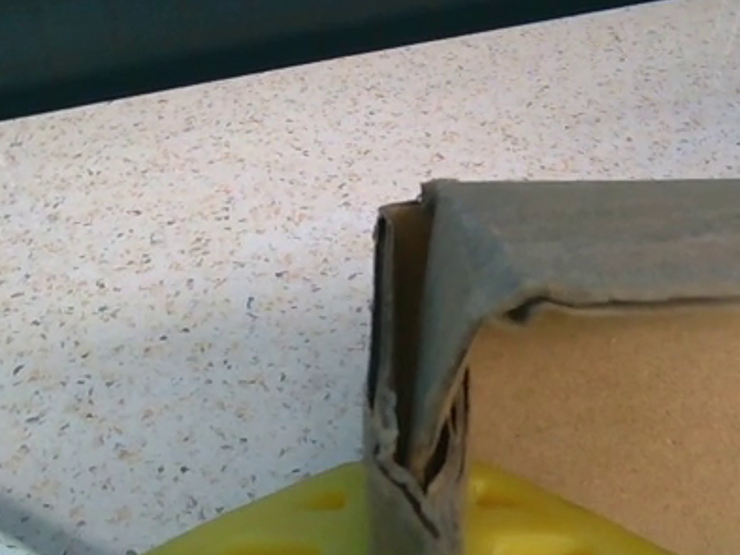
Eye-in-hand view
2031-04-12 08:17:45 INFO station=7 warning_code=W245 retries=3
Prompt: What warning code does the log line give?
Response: The warning code in the log line is W245.

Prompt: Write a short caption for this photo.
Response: Close-up of a worn cardboard corner

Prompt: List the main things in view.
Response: Cardboard box, yellow gripper fingers, speckled surface, dark strip

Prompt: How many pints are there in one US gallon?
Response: There are eight pints in one US gallon.

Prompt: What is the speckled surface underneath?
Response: The cardboard object and yellow gripper

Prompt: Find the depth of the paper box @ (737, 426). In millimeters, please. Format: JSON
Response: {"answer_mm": 129}

